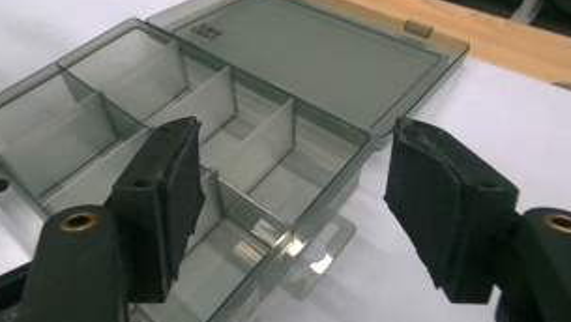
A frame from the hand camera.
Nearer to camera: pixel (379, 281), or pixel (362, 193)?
pixel (379, 281)
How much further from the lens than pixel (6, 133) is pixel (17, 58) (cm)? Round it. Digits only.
9
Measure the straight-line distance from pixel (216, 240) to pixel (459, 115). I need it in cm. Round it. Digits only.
17
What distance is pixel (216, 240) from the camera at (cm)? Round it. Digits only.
21
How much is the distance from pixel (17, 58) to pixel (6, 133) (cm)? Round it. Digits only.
13
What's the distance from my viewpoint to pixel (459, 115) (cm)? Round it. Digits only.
27
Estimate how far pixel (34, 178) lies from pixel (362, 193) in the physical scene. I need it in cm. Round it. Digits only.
19
